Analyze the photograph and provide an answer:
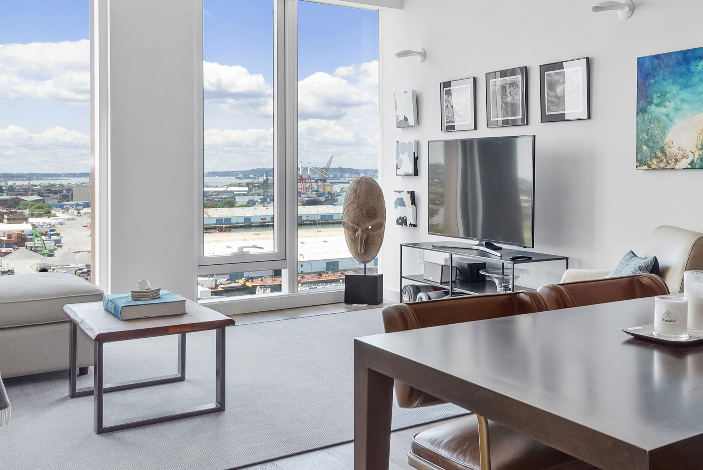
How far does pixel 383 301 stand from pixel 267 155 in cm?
150

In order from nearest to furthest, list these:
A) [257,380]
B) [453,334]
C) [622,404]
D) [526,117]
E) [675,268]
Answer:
[622,404] → [453,334] → [675,268] → [257,380] → [526,117]

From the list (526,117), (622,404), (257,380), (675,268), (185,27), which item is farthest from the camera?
(185,27)

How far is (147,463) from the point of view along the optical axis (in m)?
3.25

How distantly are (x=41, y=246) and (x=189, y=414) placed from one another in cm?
278

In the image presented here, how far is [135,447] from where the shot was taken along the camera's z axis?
11.3 feet

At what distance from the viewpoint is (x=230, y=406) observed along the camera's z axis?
3914mm

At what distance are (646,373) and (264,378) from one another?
312cm

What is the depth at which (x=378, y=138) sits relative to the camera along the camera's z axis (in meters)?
7.07

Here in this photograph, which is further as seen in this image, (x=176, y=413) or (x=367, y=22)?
(x=367, y=22)

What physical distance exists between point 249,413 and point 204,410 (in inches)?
7.9

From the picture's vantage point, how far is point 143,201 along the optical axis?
6.15 meters

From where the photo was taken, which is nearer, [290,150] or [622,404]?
[622,404]

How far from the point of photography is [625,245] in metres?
4.48

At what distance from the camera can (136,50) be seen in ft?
19.8

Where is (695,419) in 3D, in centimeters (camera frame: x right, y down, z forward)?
(52, 28, 118)

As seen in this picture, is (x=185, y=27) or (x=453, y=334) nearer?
(x=453, y=334)

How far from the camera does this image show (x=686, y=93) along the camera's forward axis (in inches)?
155

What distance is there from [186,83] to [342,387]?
3.04 metres

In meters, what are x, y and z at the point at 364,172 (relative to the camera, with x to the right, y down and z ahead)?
(0.14, -0.54, 7.03)

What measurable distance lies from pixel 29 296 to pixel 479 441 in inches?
128

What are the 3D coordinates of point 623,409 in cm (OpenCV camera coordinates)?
(43, 27, 125)

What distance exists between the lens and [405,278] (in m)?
6.22
